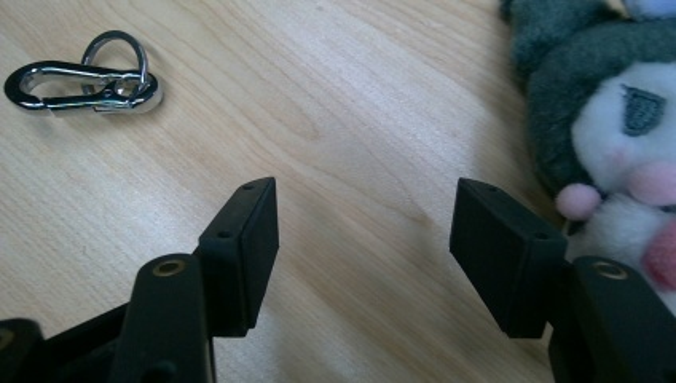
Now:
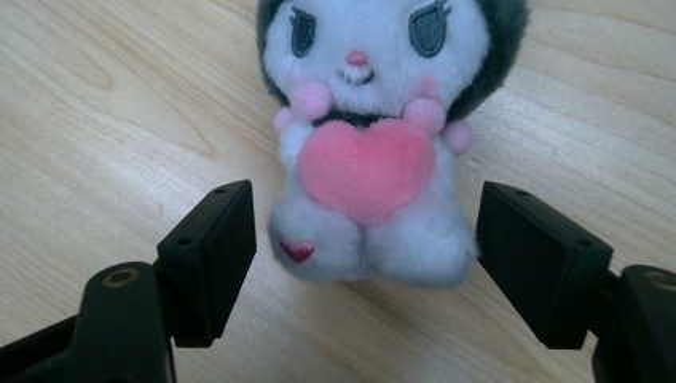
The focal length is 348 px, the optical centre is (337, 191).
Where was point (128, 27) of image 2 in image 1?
[342, 81]
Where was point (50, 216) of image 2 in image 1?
hidden
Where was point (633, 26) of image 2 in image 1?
out of view
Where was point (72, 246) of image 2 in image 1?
hidden
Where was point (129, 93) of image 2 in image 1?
[336, 146]
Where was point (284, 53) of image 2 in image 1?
[613, 129]
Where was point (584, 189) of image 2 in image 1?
out of view
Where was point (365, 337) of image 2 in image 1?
out of view
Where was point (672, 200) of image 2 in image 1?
out of view
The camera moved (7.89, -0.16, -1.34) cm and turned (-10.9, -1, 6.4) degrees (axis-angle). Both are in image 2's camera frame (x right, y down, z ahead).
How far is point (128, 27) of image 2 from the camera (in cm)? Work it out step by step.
Match in image 1: (342, 81)
Lens distortion: small
Without the rotation = (342, 81) rotated by (10.9, 1, -6.4) degrees = (332, 2)
Disparity in x = 332 - 128 = 204 px
Pixels from centre = 332 - 337 = -5 px
Depth = (focal length × move right - pixels from centre × move ahead) / disparity = (348 × 7.89 - (-5) × (-1.34)) / 204 = (2745.72 - 6.7) / 204 = 2739.02 / 204 = 13.4 cm
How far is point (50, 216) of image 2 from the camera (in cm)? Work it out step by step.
Match in image 1: hidden, so can't triangulate
Depth by eye ≈ 13.5 cm
